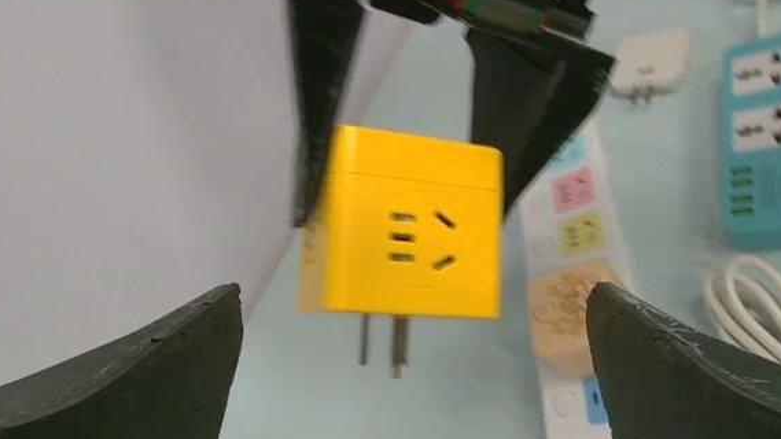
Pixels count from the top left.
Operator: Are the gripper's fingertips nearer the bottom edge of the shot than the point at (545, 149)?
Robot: Yes.
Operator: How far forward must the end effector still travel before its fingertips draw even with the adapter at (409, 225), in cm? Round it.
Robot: About 4 centimeters.
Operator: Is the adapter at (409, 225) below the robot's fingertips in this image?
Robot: No.
